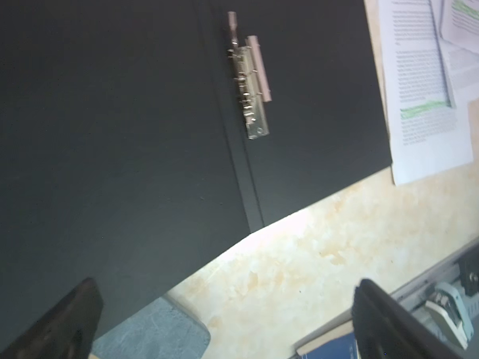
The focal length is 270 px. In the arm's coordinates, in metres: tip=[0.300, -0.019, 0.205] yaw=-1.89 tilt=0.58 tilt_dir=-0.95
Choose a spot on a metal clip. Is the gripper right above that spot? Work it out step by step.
Metal clip: pixel (244, 55)
Where the gripper would land: (154, 193)
Error right in the picture ≈ 0.099 m
Error up in the picture ≈ 0.141 m
Picture right, in the arm's axes = (cos(yaw), sin(yaw)) = (cos(-1.89), sin(-1.89)) = (-0.314, -0.949)
Picture up, in the arm's axes = (-sin(yaw), cos(yaw)) = (0.949, -0.314)
Move = error right × picture right + error up × picture up = 0.099 × (-0.314, -0.949) + 0.141 × (0.949, -0.314) = (0.103, -0.138) m
New position = tip + move = (0.300, -0.019) + (0.103, -0.138) = (0.403, -0.157) m
Distance to move = √(0.103² + (-0.138)²) = 0.172 m
Lined up (within 0.02 m)? 0.172 ≥ 0.02, so no
